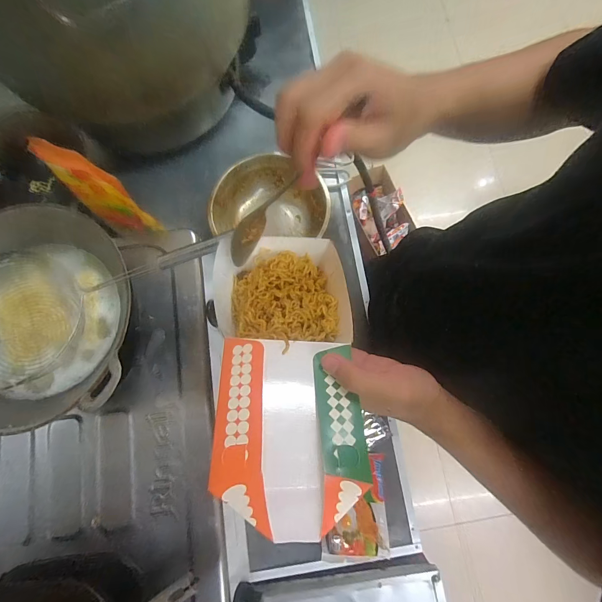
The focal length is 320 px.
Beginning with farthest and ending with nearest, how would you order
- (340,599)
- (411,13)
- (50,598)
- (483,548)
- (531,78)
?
(411,13) → (483,548) → (340,599) → (50,598) → (531,78)

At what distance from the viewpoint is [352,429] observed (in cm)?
23.3

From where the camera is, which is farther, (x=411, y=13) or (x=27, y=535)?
(x=411, y=13)

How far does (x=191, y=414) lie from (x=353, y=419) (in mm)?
322

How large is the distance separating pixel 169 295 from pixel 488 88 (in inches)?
18.23

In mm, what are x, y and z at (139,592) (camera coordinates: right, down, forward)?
(-194, 349, 379)

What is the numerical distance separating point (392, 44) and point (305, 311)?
8.351 ft

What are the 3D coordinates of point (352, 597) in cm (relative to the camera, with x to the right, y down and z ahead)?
(8.1, 46.7, 50.1)

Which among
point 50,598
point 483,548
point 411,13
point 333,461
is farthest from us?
point 411,13

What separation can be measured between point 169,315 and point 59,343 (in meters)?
0.143

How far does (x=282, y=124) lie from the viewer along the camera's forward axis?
0.728ft

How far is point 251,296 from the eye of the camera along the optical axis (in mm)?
310

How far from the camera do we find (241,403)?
224 millimetres

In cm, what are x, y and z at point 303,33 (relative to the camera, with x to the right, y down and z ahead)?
(0.5, -59.1, 71.1)

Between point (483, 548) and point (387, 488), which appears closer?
point (387, 488)

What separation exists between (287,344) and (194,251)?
20.0 cm

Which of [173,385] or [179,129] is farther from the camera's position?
[179,129]

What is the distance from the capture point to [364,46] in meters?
2.133

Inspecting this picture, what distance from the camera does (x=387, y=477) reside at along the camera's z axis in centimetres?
52.7

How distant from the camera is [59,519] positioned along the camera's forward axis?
0.444 metres

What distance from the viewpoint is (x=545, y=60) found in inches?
11.90

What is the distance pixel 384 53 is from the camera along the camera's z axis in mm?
2148

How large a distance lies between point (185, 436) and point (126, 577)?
0.167 meters
